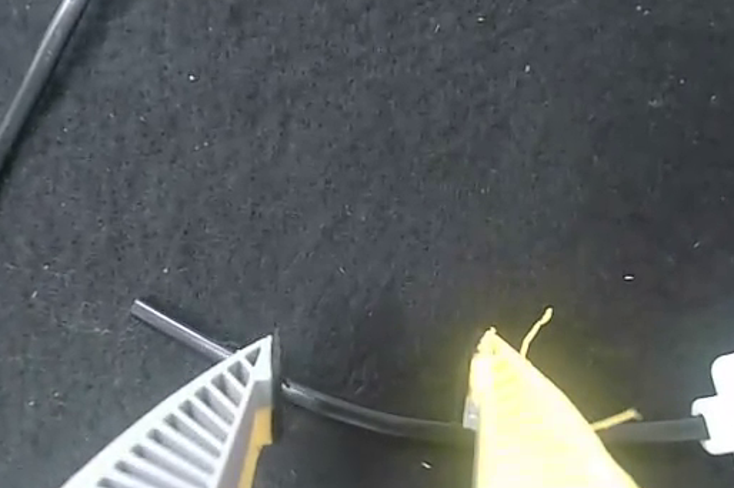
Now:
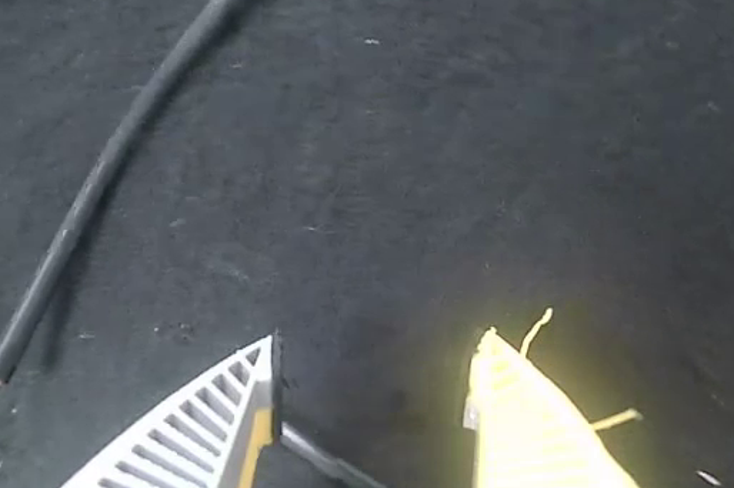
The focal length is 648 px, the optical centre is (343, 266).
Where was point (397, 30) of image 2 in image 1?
[218, 61]
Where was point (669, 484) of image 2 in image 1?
hidden
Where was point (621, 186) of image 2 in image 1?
[461, 163]
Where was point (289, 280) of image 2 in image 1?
[156, 327]
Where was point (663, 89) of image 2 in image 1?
[482, 62]
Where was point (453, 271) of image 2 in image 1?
[316, 282]
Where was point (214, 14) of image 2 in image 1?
[35, 83]
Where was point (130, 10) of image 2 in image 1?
out of view
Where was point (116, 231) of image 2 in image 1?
out of view
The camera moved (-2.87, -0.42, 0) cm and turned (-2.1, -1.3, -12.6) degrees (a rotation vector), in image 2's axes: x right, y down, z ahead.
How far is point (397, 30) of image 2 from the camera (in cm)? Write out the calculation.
Match in image 1: (218, 61)
Lens distortion: small
Corrected for the turn = (218, 61) rotated by (2.1, 1.3, 12.6) degrees = (282, 14)
Disparity in x = 282 - 397 = -115 px
Pixels from centre = 282 - 343 = -61 px
Depth = (focal length * move right - pixels from centre * move ahead) / disparity = (648 * (-2.87) - (-61) * 0) / (-115) = (-1859.76 - 0) / (-115) = -1859.76 / (-115) = 16.2 cm
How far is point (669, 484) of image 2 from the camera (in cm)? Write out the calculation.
Match in image 1: hidden, so can't triangulate
Depth: about 14.3 cm
